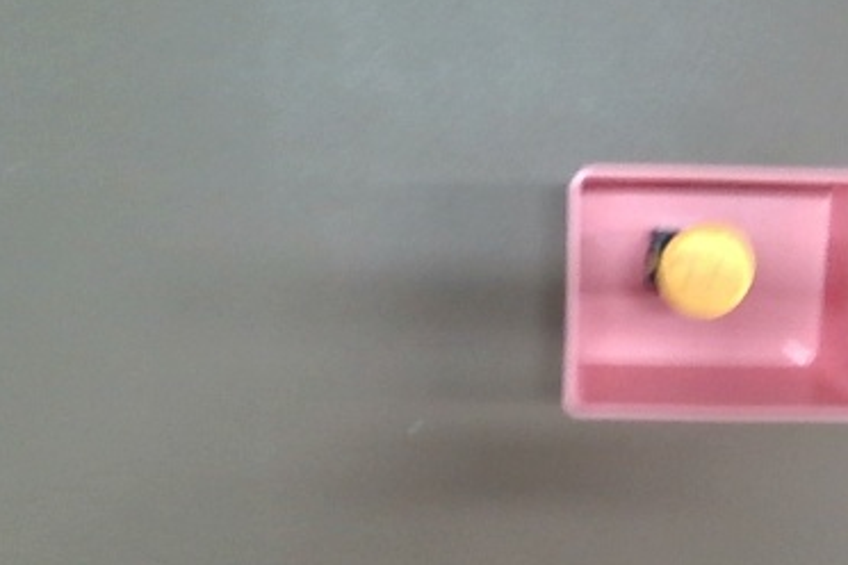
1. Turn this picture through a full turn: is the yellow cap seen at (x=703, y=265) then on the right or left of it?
right
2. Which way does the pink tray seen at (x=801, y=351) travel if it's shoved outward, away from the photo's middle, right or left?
right
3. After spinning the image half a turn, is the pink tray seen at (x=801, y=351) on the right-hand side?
no
